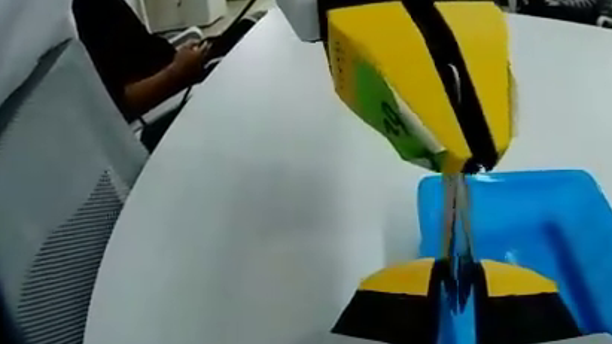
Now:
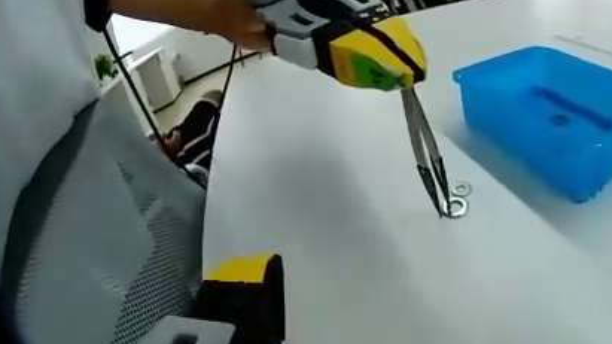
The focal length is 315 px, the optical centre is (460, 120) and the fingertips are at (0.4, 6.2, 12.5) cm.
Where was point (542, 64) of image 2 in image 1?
[574, 198]
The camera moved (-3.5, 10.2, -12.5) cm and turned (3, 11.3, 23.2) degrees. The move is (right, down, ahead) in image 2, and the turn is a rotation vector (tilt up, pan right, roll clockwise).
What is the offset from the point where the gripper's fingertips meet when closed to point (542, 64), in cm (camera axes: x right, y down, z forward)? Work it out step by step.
Same point in image 1: (574, 198)
Lens distortion: small
Without the rotation = (574, 198) rotated by (-3, -11.3, -23.2) degrees = (533, 173)
Disparity in y = 173 − 64 = 109 px
Pixels from centre = 173 − 120 = 53 px
Depth = (focal length × move down − pixels from centre × move ahead) / disparity = (315 × 10.2 − 53 × (-12.5)) / 109 = (3213 − (-662.5)) / 109 = 3875.5 / 109 = 35.6 cm
Right of the camera ≈ 9.6 cm
Down from the camera ≈ -6.5 cm
From the fingertips = (right, down, depth) − fingertips = (9.6, -6.5, 35.6) − (0.4, 6.2, 12.5) = (9.2, -12.7, 23.1) cm
Is that point where the fingertips would close? no
